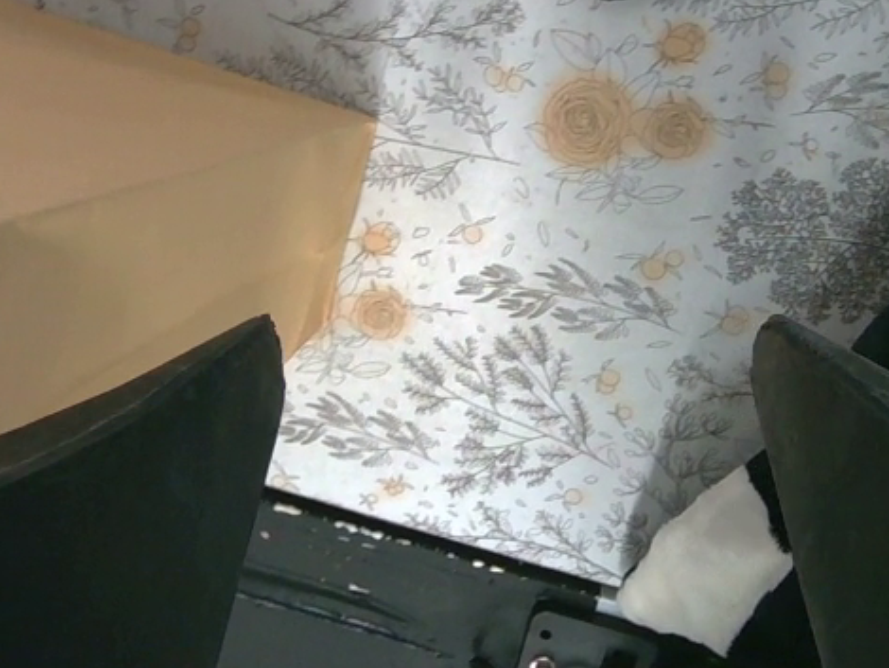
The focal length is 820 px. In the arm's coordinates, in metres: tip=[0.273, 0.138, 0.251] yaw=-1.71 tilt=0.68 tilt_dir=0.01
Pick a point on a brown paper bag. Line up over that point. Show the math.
Brown paper bag: at (120, 184)
Going straight down, the gripper lands at: (583, 167)
Offset right in the picture: about -0.095 m
Offset up in the picture: about 0.022 m, ignoring height (the point only appears below the landing spot because of the viewpoint)
Picture right, in the arm's axes = (cos(yaw), sin(yaw)) = (cos(-1.71), sin(-1.71)) = (-0.139, -0.990)
Picture up, in the arm's axes = (-sin(yaw), cos(yaw)) = (0.990, -0.139)
Move = offset right * picture right + offset up * picture up = -0.095 * (-0.139, -0.990) + 0.022 * (0.990, -0.139) = (0.035, 0.091) m
Target = tip + move = (0.273, 0.138) + (0.035, 0.091) = (0.308, 0.229) m
Length of the move = sqrt(0.035^2 + 0.091^2) = 0.097 m
Lined up before moving (within 0.02 m)? 0.097 >= 0.02, so no
